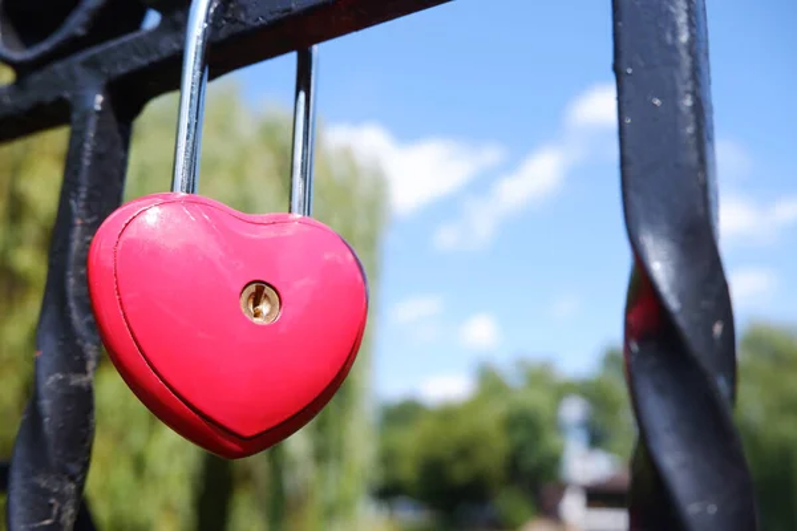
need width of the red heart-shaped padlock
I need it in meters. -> 0.059 m
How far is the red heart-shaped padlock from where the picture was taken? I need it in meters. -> 0.259 m
